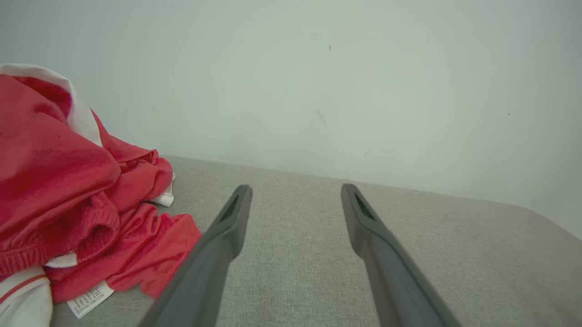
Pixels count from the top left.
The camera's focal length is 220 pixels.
Q: How far off is point (147, 32) from whoever took this picture, in mm?
A: 481
Q: How far off is point (168, 68) from whoever took this picture, in mm?
A: 517
Q: Point (266, 38) is how far from point (168, 68), in mm?
A: 239
